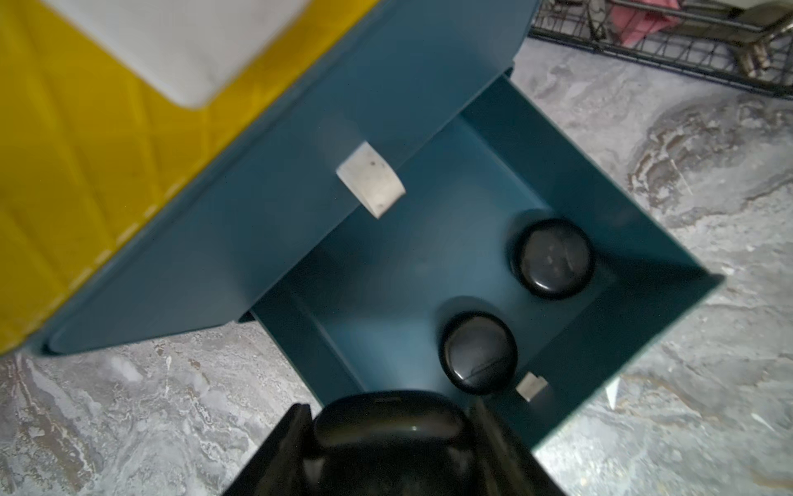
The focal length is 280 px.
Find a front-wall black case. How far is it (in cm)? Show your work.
Pixel: (478, 351)
Edges: (440, 354), (516, 354)
Span in pixels = 516 - 440 = 76 px
True span: about 4.6 cm
Depth = focal length * true span / span in pixels = 280 * 4.6 / 76 = 16.9 cm
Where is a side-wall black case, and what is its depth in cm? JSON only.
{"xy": [554, 257], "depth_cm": 17.4}
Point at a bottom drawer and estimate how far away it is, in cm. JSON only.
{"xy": [621, 326], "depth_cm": 14.5}
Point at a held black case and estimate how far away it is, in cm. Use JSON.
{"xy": [386, 419], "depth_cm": 6.7}
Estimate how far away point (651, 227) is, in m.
0.14
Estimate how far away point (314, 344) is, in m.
0.18
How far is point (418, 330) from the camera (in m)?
0.20
